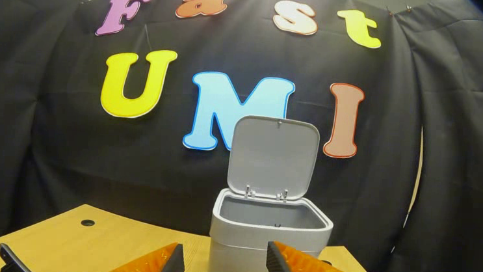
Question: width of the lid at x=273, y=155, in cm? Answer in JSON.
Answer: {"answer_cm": 18.9}

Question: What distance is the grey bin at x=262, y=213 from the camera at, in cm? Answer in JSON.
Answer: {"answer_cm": 46.9}

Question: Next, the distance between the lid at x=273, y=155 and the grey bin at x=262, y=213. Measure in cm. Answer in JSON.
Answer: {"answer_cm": 16.0}

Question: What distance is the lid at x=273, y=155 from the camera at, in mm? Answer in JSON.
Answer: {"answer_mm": 442}

